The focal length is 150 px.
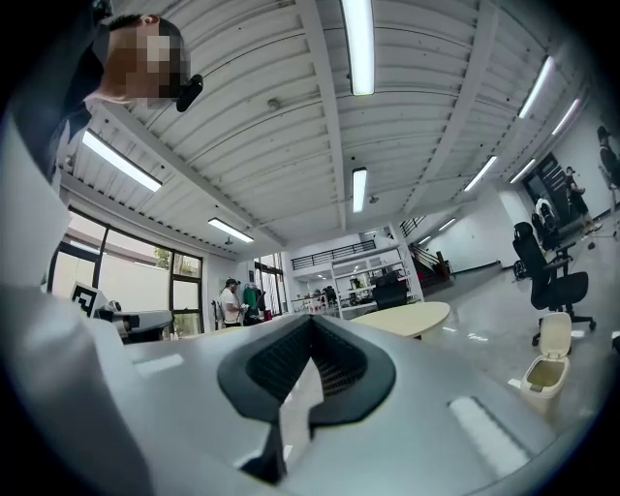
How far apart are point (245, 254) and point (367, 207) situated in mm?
4047

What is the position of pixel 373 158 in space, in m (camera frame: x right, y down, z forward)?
(0.959, -1.394, 2.080)

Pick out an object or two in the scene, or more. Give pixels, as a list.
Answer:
- bin (547, 363)

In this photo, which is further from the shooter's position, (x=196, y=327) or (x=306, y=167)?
(x=196, y=327)

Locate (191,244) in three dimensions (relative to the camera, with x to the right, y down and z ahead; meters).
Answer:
(-3.132, 0.007, 3.095)

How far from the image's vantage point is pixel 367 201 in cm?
332.7

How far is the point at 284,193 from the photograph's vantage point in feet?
8.362

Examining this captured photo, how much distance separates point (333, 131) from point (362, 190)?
107.8 cm

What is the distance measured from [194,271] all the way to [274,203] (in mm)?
3049

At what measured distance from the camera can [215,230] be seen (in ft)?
10.316

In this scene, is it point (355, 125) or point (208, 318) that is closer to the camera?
point (355, 125)

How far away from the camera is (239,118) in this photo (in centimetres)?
118.3

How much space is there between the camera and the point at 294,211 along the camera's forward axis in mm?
3187

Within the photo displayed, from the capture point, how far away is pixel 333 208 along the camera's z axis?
11.064ft

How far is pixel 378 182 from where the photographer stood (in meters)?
2.695

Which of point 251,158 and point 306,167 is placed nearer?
point 251,158

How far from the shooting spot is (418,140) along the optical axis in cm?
175.4

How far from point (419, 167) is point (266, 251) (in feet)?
15.165
